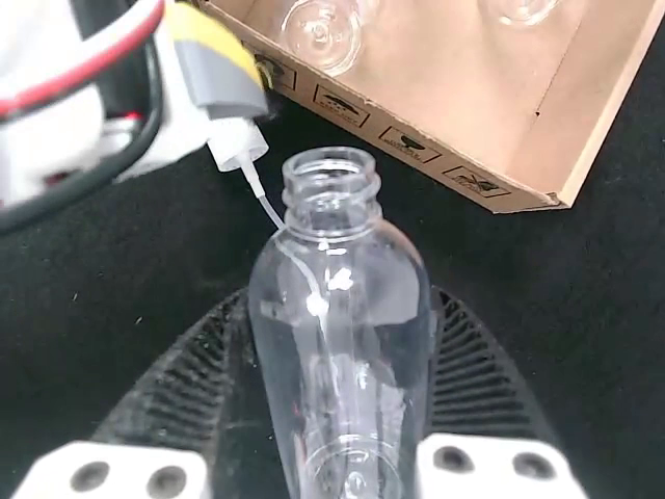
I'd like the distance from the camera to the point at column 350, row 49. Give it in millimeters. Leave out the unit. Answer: 218
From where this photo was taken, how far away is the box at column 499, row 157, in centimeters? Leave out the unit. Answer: 22.6
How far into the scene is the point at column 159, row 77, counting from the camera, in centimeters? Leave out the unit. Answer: 10.4
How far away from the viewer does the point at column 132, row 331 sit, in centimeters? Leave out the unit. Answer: 21.1
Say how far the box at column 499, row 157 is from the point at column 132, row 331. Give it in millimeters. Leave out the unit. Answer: 188
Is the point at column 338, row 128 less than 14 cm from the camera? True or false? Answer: false
